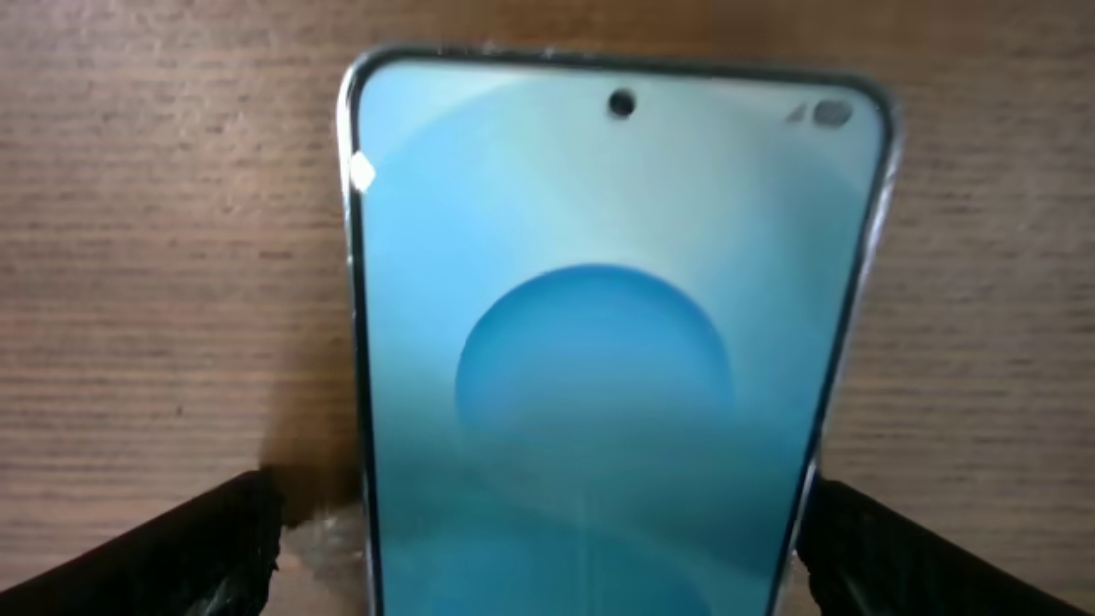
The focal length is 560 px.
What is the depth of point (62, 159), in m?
0.080
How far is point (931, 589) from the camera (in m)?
0.067
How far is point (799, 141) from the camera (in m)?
0.070
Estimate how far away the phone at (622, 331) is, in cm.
8.0
